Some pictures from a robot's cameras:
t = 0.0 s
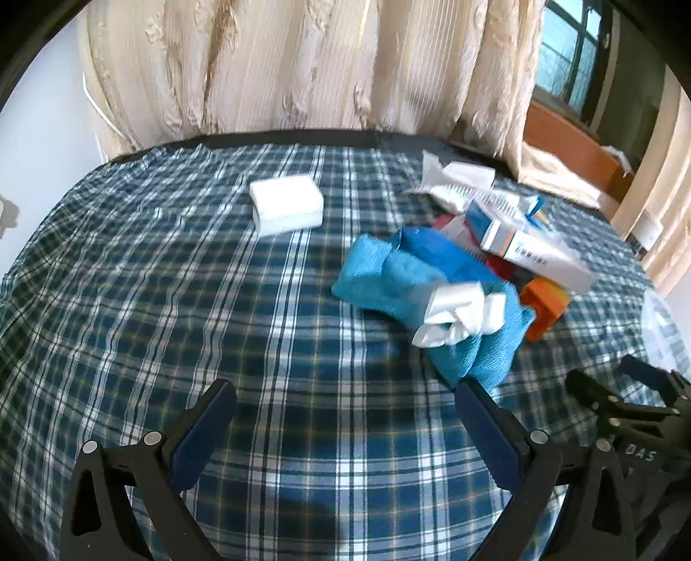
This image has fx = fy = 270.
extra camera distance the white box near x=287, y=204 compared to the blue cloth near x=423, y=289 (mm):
58
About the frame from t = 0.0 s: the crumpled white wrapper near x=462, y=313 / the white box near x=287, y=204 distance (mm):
144
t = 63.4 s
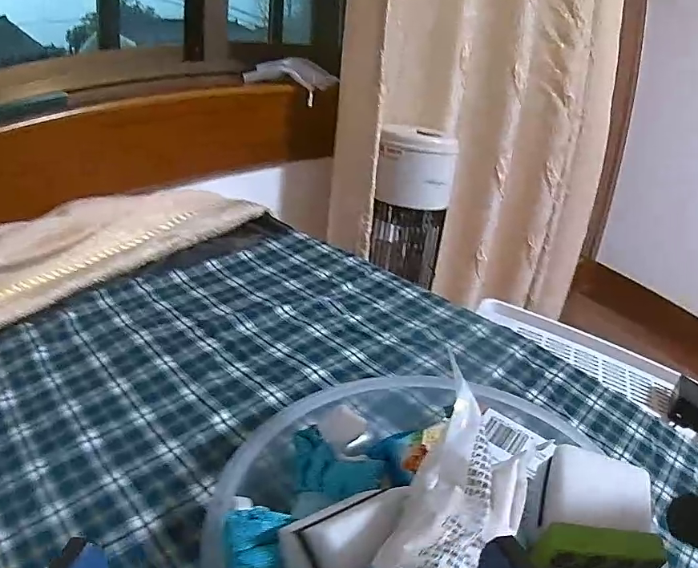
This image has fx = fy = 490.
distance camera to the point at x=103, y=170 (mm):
482
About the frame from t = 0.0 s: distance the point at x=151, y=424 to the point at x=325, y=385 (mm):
96
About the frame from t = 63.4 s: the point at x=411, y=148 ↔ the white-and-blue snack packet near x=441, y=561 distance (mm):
570
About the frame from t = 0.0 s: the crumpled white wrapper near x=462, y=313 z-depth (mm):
89
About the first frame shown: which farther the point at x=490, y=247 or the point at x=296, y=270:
point at x=296, y=270
